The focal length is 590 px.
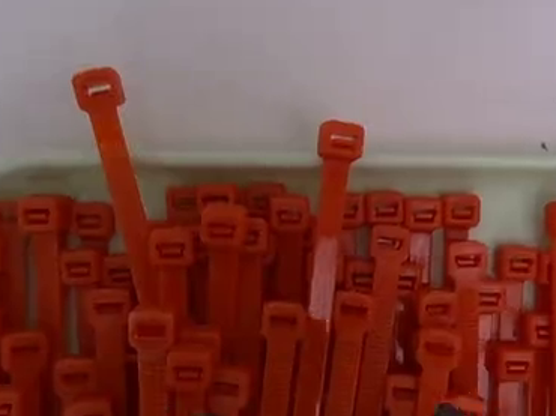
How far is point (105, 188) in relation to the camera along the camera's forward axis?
5.53 inches

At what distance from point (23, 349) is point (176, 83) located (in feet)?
0.234

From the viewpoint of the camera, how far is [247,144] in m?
0.147

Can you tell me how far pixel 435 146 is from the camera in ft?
0.477

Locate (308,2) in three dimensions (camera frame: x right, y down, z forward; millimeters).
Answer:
(8, -52, 150)

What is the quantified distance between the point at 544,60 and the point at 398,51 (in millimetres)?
38

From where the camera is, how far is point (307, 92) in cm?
14.8

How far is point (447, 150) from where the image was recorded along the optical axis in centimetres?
14.5

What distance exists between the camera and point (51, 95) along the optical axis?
0.149m

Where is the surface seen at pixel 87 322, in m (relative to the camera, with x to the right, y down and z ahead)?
(-0.043, 0.026, 0.137)

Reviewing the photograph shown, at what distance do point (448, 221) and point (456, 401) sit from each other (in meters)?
0.042

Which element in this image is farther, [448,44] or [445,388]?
[448,44]

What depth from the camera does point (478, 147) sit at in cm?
14.6

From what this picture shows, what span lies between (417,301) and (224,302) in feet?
0.144

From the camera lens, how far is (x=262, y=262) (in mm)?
133

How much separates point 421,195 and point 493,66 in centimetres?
4.0

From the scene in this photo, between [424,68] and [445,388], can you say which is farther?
[424,68]

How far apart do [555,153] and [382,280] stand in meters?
0.057

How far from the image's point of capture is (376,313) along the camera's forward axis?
5.20 inches

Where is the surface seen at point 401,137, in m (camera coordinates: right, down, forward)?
(0.031, -0.018, 0.146)

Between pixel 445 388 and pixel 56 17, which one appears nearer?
pixel 445 388
